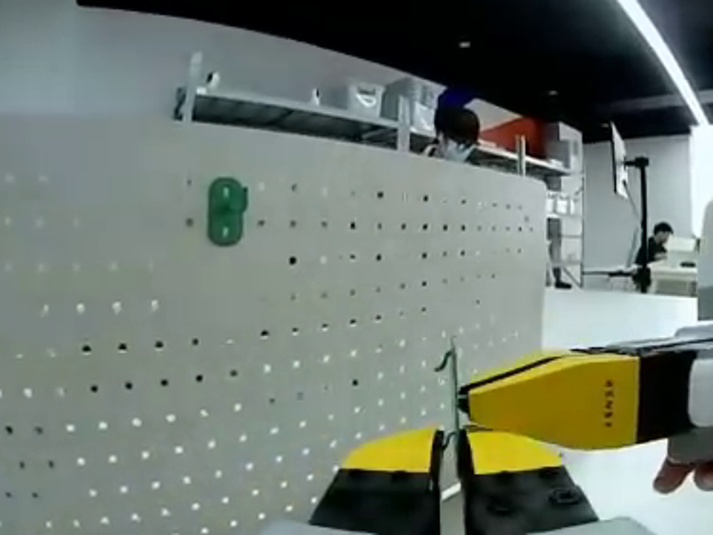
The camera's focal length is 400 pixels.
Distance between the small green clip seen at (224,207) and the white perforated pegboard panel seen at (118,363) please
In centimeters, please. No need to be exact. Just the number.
13
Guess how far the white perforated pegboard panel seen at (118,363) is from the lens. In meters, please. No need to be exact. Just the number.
0.22
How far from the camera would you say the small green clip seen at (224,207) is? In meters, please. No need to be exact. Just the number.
0.26
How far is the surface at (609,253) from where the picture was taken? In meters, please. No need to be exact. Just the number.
4.44
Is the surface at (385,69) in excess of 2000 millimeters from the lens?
Yes.
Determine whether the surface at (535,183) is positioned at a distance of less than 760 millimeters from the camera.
Yes.
